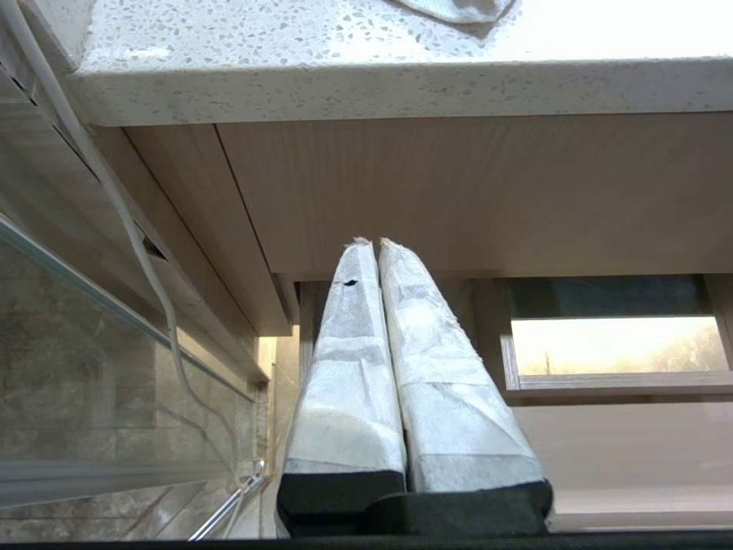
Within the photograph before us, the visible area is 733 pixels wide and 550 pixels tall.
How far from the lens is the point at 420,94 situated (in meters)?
0.25

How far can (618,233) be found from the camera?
480 mm

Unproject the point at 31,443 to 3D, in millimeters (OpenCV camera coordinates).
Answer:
(-180, 90, 247)

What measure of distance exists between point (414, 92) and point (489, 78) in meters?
0.04

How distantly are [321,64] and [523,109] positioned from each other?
0.353ft

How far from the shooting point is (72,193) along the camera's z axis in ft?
0.88

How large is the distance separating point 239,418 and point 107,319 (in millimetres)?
457

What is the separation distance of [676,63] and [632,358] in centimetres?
61.1

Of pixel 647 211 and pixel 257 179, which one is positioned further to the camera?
pixel 647 211

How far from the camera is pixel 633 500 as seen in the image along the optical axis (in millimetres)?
686

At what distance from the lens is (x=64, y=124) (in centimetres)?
22.7

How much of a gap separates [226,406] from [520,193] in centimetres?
48.0

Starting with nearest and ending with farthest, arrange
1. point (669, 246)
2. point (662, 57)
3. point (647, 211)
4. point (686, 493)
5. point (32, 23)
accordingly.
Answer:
point (32, 23), point (662, 57), point (647, 211), point (669, 246), point (686, 493)

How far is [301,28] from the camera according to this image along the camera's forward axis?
0.23 meters

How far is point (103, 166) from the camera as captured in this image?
25.4cm

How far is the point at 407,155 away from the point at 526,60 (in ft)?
0.37

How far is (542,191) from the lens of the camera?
1.280 feet

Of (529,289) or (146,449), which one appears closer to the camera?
(146,449)

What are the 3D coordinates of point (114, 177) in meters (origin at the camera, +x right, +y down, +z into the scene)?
(-0.148, -0.057, 0.277)

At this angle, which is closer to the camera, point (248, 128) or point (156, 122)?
point (156, 122)

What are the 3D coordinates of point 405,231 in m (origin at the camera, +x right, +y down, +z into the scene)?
(0.033, -0.039, 0.447)

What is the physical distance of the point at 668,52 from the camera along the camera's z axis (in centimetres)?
24.1

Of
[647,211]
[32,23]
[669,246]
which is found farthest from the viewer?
[669,246]
